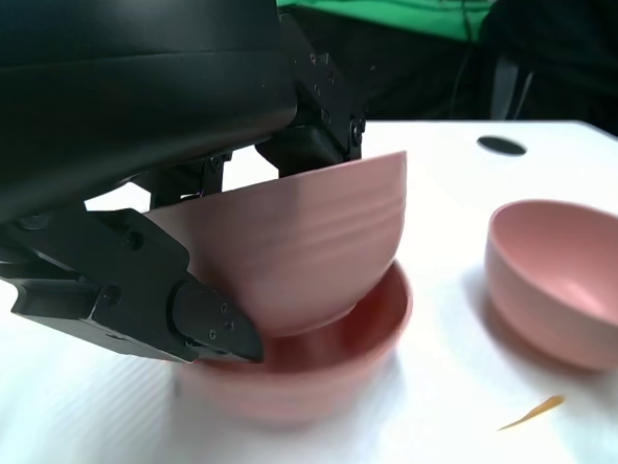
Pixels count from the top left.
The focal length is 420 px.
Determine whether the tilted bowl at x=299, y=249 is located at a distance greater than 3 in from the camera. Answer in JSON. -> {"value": true}
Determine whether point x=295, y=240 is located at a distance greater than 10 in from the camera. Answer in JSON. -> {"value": false}
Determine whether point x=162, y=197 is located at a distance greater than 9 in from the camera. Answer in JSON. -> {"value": false}
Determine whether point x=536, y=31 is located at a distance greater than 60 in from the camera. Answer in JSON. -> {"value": false}
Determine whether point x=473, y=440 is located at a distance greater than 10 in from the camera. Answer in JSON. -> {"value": false}
